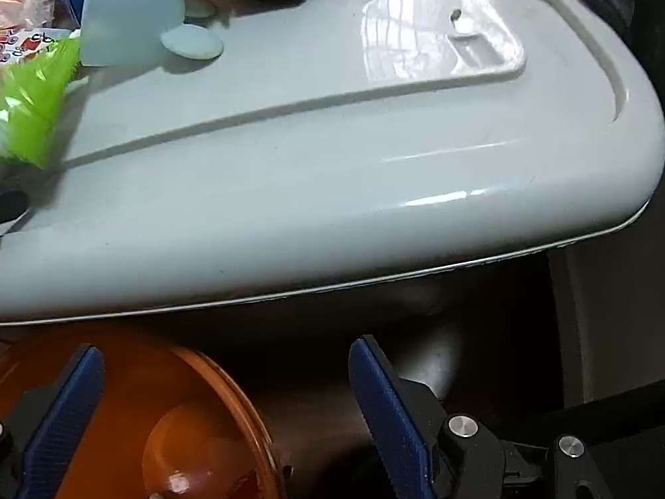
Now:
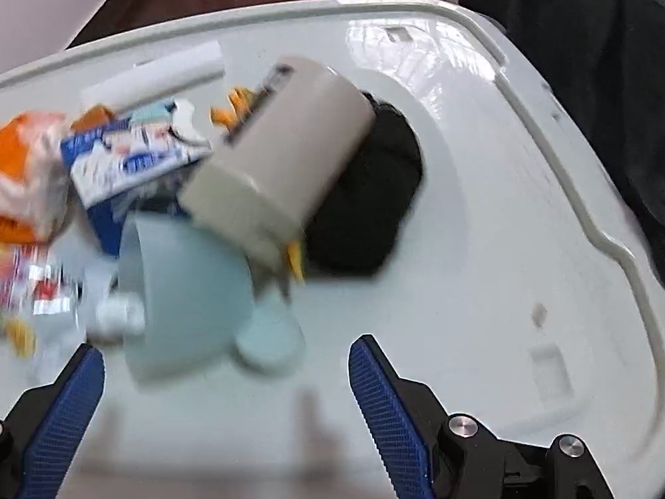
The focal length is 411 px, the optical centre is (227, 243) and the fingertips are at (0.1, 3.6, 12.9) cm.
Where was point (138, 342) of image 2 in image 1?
[95, 46]
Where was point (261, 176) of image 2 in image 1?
out of view
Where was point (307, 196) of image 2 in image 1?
out of view
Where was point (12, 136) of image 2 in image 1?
out of view
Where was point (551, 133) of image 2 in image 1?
out of view
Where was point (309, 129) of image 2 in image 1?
out of view
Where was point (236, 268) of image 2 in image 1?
out of view
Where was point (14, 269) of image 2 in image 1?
[6, 37]
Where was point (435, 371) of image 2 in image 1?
[355, 48]
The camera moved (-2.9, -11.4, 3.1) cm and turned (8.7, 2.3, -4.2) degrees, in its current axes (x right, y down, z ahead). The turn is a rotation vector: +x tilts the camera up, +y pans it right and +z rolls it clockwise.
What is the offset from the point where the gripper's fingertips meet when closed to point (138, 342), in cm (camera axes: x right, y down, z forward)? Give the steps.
In image 1: (95, 46)
Lens distortion: too large to triangulate
Depth ≈ 16.0 cm
Right of the camera ≈ -3.6 cm
Down from the camera ≈ 4.0 cm
From the fingertips = (right, down, depth) − fingertips = (-3.6, 4.0, 16.0) − (0.1, 3.6, 12.9) = (-3.7, 0.4, 3.1) cm
Would closing now pinch that exact spot? no
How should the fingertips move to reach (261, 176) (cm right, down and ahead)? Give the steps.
In image 1: out of view, so can't triangulate
Depth ≈ 14.3 cm
Right of the camera = (x − centre x) × depth ÷ focal length = (261 − 227) × 14.3 ÷ 411 = 1.2 cm
Down from the camera = (y − centre y) × depth ÷ focal length = (176 − 243) × 14.3 ÷ 411 = -2.3 cm
From the fingertips = (right, down, depth) − fingertips = (1.2, -2.3, 14.3) − (0.1, 3.6, 12.9) = (1.1, -5.9, 1.4) cm
Would closing now pinch that exact spot? no
